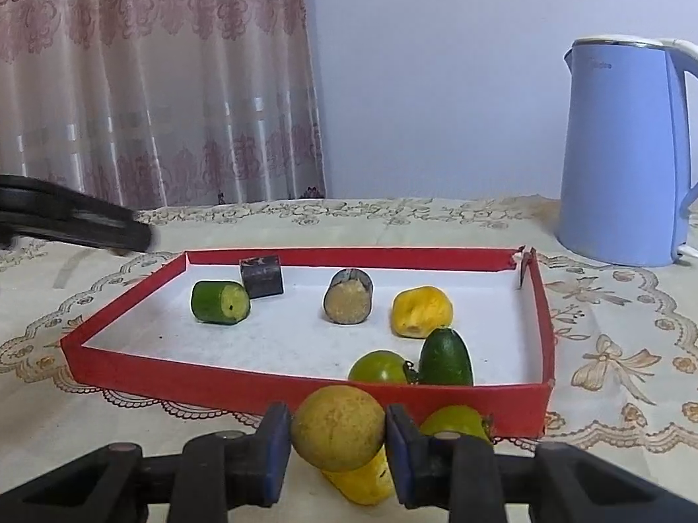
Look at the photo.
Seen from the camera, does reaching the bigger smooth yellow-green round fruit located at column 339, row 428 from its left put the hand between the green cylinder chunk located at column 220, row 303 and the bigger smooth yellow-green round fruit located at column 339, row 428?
yes
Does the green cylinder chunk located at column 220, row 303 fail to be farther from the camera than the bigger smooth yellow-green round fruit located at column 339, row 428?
no
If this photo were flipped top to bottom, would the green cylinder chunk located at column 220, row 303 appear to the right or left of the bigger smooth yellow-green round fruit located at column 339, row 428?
left
